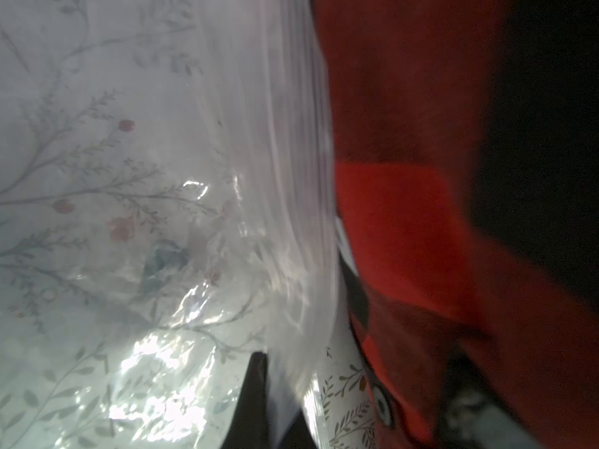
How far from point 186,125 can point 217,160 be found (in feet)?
0.071

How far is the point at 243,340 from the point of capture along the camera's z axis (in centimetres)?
13.6

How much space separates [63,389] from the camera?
0.097 metres

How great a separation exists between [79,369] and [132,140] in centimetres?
9.8

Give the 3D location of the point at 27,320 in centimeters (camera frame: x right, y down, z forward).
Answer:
(-11.0, 3.6, 9.0)

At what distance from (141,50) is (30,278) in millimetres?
106

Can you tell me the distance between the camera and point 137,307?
0.111 metres

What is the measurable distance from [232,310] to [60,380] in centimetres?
7.6

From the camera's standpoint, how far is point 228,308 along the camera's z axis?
0.436 feet

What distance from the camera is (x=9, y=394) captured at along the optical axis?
0.088 m

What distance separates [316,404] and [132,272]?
13.3cm

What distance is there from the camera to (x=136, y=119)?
11.0 centimetres

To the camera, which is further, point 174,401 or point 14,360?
point 174,401

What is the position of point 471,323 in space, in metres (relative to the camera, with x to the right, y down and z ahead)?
(0.041, 0.023, 0.066)

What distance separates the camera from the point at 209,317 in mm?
128

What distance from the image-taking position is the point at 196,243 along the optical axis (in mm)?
124

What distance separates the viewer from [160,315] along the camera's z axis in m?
0.116

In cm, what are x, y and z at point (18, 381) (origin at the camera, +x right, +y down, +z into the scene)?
(-11.3, 5.9, 8.9)

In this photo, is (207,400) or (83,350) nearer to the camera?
(83,350)

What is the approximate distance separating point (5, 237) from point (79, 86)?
6.5 centimetres
